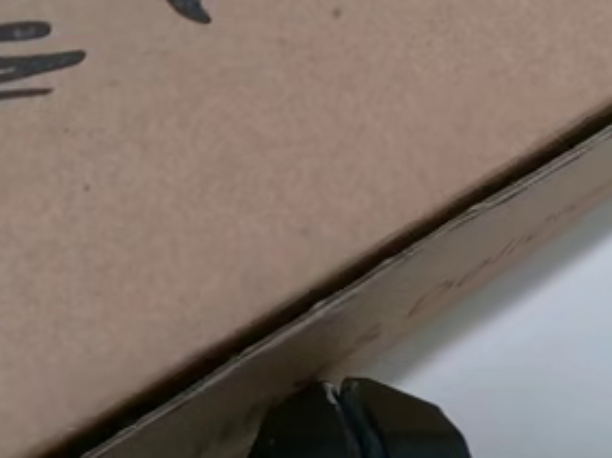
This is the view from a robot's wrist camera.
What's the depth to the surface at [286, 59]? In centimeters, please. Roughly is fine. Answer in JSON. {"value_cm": 8}
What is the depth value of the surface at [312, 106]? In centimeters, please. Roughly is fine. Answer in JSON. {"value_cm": 8}
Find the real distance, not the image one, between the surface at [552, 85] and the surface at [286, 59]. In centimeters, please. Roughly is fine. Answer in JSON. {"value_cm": 3}
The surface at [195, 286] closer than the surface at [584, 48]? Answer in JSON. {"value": true}
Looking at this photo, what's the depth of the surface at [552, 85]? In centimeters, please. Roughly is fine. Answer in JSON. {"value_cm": 9}
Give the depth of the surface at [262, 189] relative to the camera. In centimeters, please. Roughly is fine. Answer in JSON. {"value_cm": 7}
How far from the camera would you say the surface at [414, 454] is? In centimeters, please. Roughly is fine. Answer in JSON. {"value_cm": 7}
